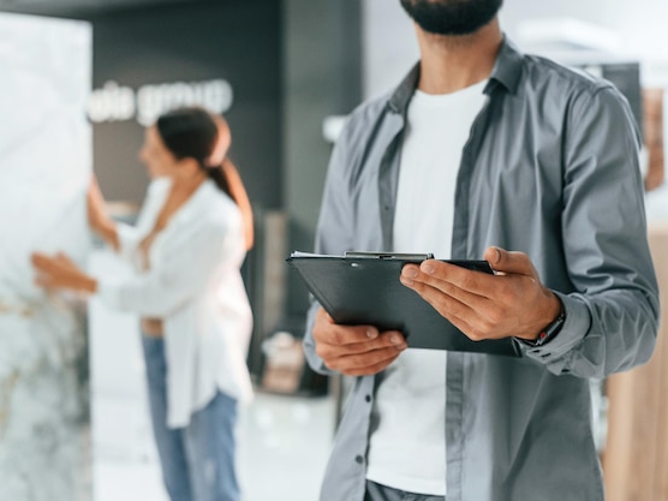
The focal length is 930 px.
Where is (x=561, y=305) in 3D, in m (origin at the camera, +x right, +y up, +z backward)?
(0.29, -0.07, -1.20)

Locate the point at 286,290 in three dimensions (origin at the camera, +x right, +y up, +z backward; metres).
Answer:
(-0.40, -0.33, -7.87)

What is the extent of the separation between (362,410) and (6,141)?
1466 millimetres

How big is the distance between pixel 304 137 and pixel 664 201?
496 cm

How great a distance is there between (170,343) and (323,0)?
14.9ft

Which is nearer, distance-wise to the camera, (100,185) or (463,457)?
(463,457)

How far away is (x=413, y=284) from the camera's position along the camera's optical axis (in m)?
1.09

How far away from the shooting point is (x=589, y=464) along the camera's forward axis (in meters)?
1.40

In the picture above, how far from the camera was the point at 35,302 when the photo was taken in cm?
261

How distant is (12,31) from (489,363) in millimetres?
1763

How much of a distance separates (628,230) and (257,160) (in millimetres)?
7150

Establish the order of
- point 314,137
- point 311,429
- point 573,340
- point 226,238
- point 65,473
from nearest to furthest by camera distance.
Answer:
point 573,340
point 65,473
point 226,238
point 311,429
point 314,137

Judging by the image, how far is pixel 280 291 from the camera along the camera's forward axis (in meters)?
7.79

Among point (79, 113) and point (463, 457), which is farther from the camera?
point (79, 113)

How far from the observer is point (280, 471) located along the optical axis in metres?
4.95

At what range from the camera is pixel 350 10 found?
7.53 metres

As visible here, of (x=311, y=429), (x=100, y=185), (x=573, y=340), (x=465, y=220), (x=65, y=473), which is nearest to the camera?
(x=573, y=340)

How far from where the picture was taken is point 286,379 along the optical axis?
277 inches

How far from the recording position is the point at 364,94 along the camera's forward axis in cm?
770

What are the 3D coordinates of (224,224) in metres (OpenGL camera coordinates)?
(-0.44, 0.11, -3.72)

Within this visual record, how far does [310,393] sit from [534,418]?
558 centimetres

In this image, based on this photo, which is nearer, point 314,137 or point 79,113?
point 79,113

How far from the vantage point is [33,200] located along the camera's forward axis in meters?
2.60
